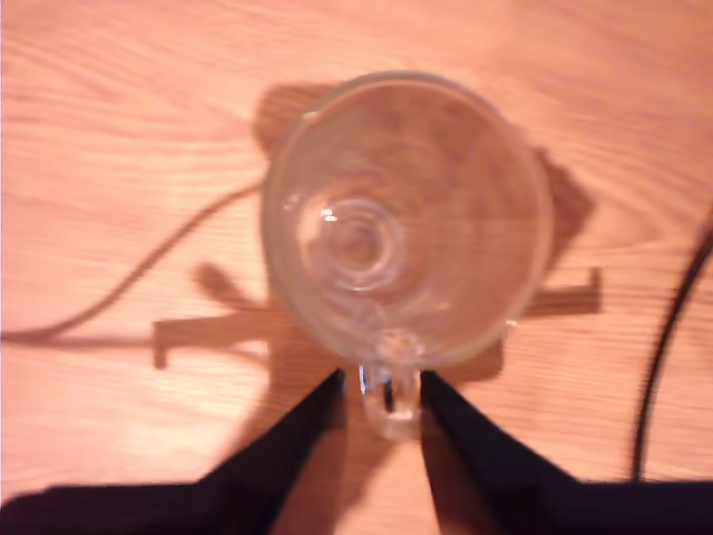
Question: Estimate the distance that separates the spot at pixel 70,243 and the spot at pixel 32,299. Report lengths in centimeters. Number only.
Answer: 2.7

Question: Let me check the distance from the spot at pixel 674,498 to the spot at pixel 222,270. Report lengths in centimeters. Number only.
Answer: 18.8

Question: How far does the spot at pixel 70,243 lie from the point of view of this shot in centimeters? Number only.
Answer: 20.7

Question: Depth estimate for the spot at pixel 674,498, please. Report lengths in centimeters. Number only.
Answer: 5.5

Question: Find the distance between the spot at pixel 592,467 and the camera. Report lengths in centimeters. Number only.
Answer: 23.3

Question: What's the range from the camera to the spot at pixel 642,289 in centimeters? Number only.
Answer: 24.0

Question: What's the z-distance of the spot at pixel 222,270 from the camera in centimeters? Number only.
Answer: 21.4

